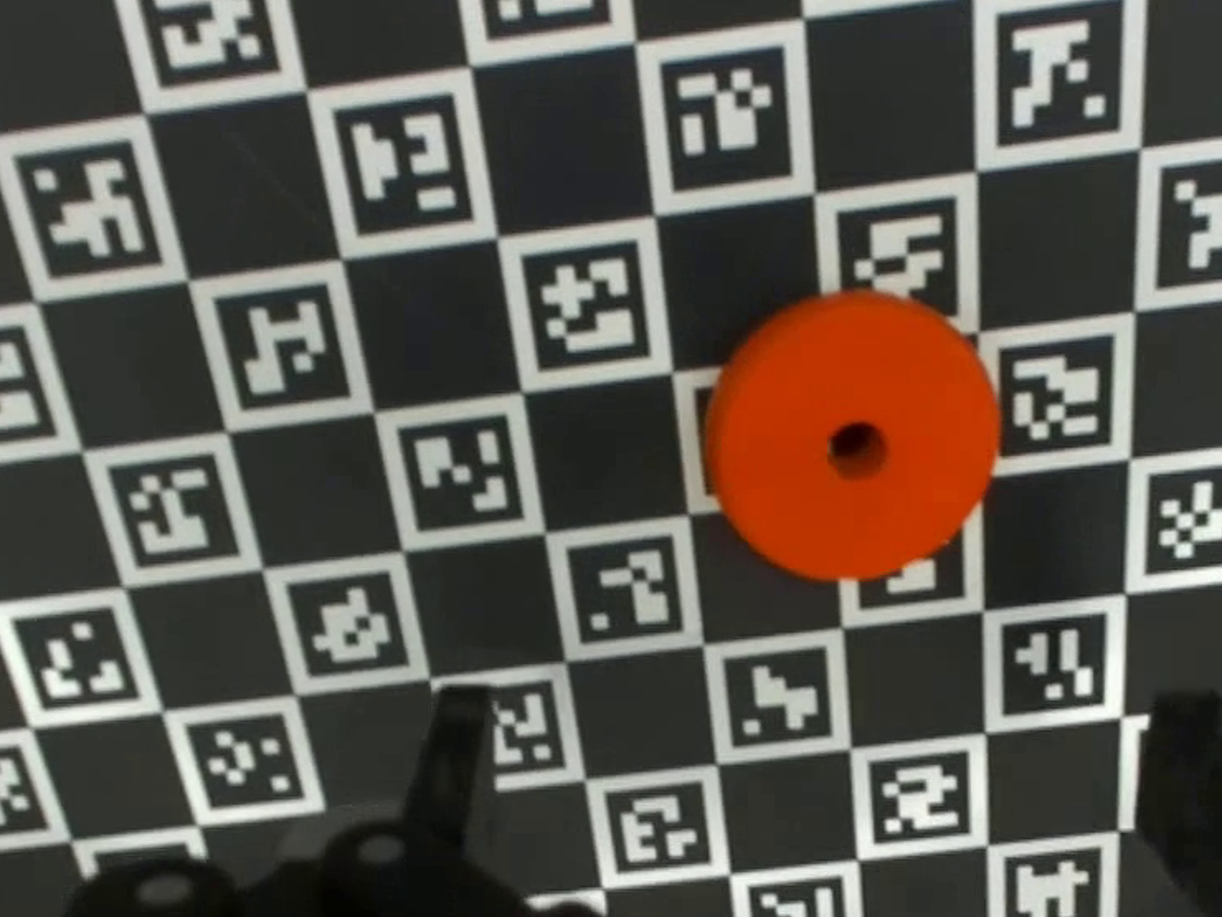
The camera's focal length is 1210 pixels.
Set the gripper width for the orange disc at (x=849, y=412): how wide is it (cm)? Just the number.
3.6
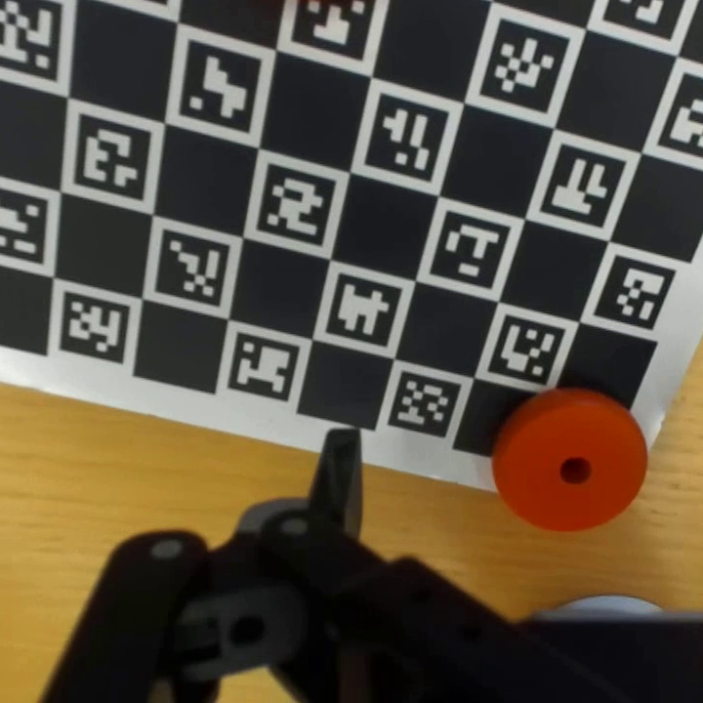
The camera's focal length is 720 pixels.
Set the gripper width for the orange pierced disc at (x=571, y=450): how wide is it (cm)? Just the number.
3.7
